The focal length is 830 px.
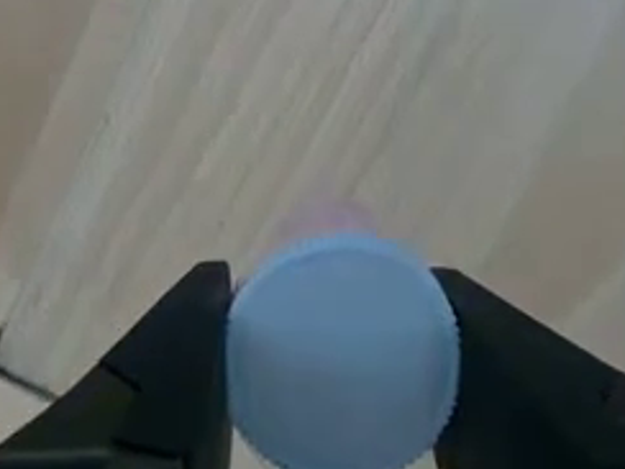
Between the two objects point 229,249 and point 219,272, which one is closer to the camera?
point 219,272

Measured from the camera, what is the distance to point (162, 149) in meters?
0.192

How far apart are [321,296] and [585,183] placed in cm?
11.4

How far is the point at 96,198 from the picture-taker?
195 mm

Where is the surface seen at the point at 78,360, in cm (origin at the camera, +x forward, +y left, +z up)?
(20.3, 5.8, -3.1)

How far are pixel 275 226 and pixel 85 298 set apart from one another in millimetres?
50

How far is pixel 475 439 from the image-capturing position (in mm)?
94

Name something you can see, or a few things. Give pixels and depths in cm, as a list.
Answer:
- pink bottle [341, 357]: 9.2 cm

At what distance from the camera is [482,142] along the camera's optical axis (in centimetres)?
18.7

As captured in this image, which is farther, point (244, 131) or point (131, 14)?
point (131, 14)

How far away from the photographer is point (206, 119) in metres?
0.190

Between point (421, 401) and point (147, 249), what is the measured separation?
0.385 ft

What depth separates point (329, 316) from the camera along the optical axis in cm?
9.2

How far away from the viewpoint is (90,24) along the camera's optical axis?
23.0 cm

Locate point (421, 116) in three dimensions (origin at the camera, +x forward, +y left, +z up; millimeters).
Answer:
(187, -24, 27)

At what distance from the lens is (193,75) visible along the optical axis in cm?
18.8

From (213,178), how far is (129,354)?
0.116 m

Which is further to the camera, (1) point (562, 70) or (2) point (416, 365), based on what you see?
(1) point (562, 70)
